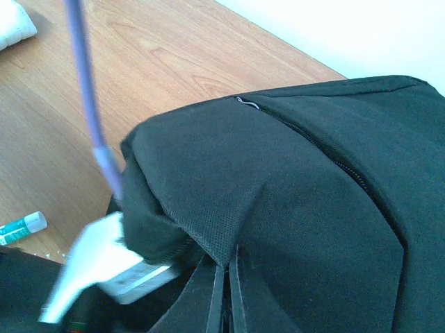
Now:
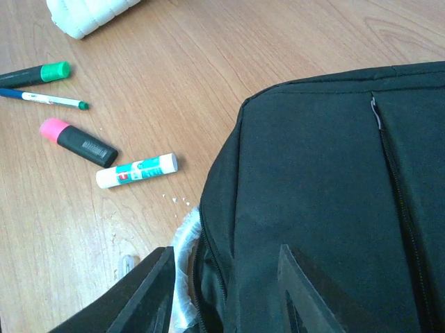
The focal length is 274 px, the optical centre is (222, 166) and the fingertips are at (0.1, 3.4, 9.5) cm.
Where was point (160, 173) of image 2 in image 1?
[28, 233]
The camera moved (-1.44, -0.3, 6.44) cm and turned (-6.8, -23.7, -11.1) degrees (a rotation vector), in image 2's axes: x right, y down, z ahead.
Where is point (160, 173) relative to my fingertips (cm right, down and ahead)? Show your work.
In image 1: (28, 233)
Lens distortion: small
Without the rotation = (28, 233) rotated by (6.8, 23.7, 11.1) degrees = (162, 169)
Disparity in y = 169 − 173 = -4 px, too small to triangulate
Depth ≈ 27.8 cm
Right of the camera = (x − centre x) × depth / focal length = (160 − 222) × 27.8 / 274 = -6.3 cm
Down from the camera = (y − centre y) × depth / focal length = (173 − 166) × 27.8 / 274 = 0.7 cm
From the fingertips = (right, down, depth) − fingertips = (-6.3, 0.7, 27.8) − (0.1, 3.4, 9.5) = (-6.4, -2.7, 18.3) cm
Between the fingers? no
